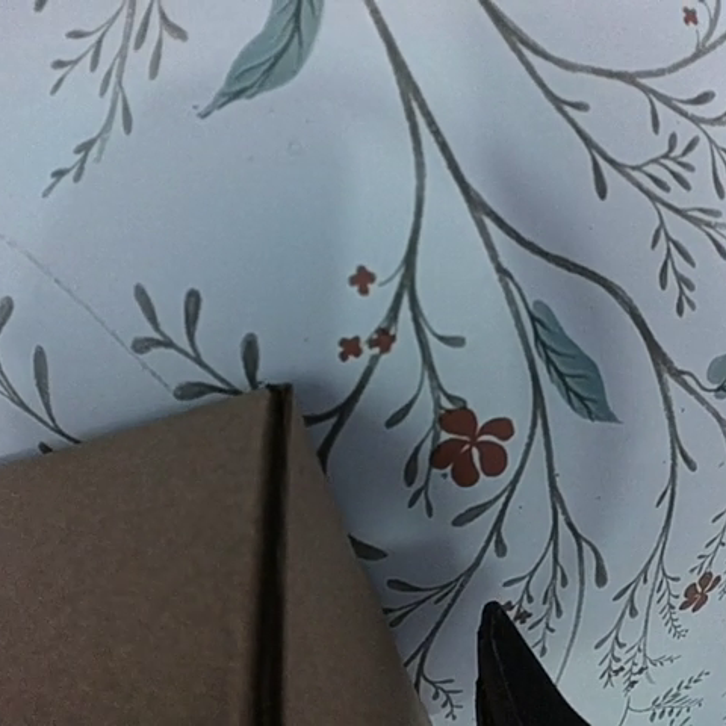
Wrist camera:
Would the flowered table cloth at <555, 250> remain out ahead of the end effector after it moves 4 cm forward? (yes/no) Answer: no
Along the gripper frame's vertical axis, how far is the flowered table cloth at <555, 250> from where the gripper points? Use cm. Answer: Go 7.0 cm up.
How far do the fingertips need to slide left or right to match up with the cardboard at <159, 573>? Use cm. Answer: I'd say 2.8 cm left.
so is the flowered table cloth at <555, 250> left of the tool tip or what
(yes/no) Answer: no
